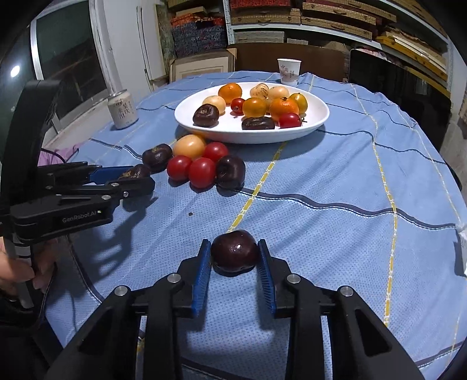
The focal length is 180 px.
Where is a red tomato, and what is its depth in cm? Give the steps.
Location: (201, 173)
Opposite edges: (201, 157), (201, 188)
Apparent span = 188 - 157 = 31 px
True span ≈ 3.2 cm
Distance = focal length * true span / apparent span = 180 * 3.2 / 31 = 18.6 cm
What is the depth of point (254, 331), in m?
0.09
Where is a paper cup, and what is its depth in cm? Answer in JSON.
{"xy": [289, 67], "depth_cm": 40.7}
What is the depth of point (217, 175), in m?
0.18
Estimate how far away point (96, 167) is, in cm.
15.2
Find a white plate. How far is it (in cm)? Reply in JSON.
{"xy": [227, 131], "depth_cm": 18.8}
